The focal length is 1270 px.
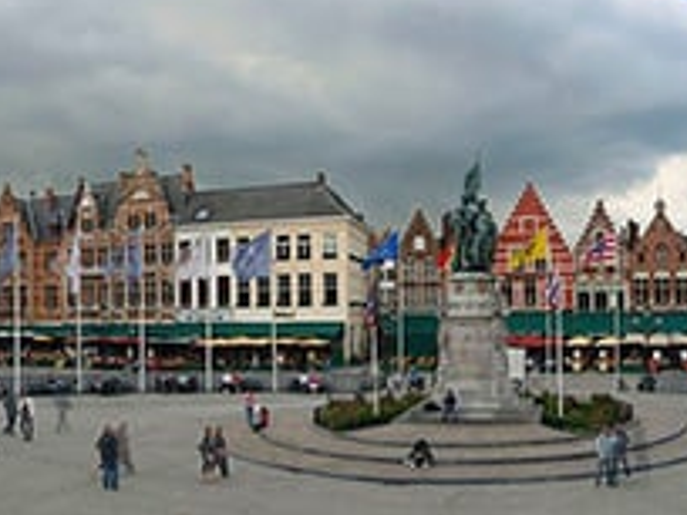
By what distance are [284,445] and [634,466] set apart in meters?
8.48

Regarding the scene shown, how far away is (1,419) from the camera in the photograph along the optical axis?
139ft

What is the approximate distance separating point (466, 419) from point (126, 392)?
2629cm

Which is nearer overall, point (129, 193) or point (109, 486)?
point (109, 486)

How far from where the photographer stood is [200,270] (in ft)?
251

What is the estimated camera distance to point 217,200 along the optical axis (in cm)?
8257

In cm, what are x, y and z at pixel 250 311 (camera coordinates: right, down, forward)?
(-523, 321, 7852)

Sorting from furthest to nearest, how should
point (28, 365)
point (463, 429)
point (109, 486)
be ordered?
1. point (28, 365)
2. point (463, 429)
3. point (109, 486)

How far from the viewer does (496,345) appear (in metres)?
33.6

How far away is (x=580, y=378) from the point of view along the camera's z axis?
203 ft

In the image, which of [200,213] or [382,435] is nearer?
[382,435]

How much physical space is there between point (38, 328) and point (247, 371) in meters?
18.1

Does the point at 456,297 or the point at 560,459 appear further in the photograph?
the point at 456,297

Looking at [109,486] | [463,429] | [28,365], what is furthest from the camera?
[28,365]

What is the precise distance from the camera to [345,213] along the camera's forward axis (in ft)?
251

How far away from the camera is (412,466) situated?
2694cm

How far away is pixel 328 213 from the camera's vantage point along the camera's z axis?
7662 cm

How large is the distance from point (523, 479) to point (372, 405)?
914 centimetres

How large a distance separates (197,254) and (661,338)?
88.0 feet

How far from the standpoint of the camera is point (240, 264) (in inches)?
1988

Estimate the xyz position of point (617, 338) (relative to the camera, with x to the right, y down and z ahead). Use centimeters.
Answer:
(1374, 410, 6281)

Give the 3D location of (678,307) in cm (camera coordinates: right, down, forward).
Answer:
(2083, 320, 7735)

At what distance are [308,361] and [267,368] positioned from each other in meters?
2.44
